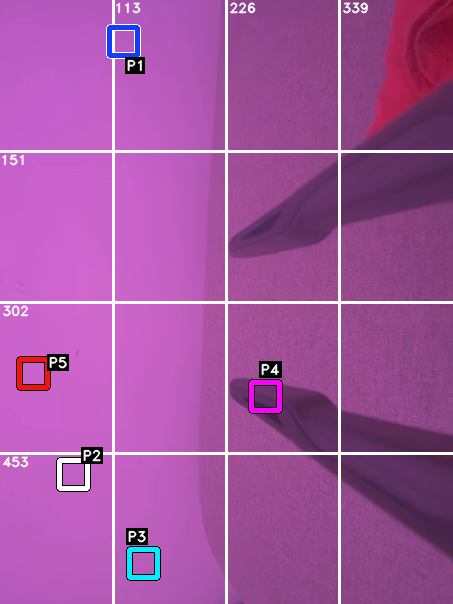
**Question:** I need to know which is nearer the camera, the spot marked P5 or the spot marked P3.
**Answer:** the spot marked P5

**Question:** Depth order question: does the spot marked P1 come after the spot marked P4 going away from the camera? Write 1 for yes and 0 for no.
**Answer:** 1

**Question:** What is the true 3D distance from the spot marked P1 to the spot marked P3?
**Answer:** approx. 101.2 cm

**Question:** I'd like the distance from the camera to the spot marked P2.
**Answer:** approx. 51.7 cm

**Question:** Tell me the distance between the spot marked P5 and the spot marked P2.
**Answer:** approx. 19.3 cm

